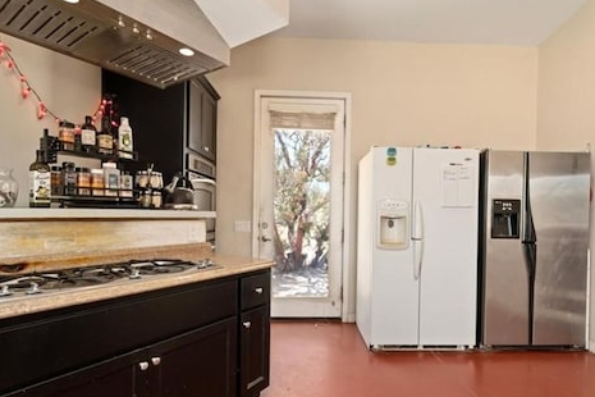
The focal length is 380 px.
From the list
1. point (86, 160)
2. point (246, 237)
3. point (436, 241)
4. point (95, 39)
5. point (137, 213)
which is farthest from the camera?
point (246, 237)

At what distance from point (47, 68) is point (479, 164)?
10.9 ft

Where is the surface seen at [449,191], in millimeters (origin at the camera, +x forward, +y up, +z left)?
(3271, 56, -1327)

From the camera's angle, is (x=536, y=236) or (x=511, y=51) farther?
(x=511, y=51)

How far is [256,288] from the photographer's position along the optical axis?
2.18 m

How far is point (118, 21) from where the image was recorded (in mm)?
1620

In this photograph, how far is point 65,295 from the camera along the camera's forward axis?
1.28 metres

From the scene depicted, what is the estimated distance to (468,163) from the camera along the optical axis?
3273 millimetres

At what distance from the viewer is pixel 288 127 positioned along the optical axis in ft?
13.6

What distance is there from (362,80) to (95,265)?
324cm

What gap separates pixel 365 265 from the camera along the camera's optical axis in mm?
3532

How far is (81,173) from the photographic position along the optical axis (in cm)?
219

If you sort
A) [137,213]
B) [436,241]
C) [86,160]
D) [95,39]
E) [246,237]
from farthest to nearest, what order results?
[246,237]
[436,241]
[86,160]
[137,213]
[95,39]

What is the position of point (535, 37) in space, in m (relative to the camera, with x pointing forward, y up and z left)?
(4.00, 1.67, -2.50)

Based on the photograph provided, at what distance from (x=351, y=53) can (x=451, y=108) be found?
1233 mm

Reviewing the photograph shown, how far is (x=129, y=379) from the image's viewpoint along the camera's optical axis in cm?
147

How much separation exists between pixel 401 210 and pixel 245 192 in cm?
167

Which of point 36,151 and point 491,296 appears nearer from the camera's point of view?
point 36,151

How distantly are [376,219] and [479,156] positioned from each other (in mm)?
1072

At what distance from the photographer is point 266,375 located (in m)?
2.25

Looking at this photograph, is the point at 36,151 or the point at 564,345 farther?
the point at 564,345

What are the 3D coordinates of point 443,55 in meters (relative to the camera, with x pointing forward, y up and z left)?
(4.17, 1.54, -1.59)

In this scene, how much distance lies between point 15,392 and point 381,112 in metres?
3.79
